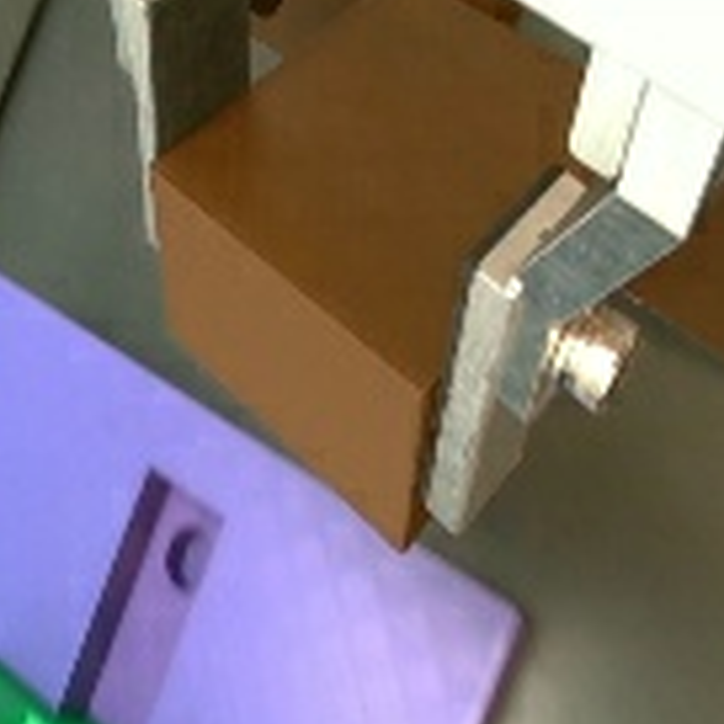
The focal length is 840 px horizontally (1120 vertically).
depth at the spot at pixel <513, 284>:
11.4 cm
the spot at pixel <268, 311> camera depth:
14.8 cm
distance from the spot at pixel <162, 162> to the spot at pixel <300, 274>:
3.5 cm
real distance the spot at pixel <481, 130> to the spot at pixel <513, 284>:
6.0 cm
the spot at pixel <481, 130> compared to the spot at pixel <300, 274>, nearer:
the spot at pixel <300, 274>
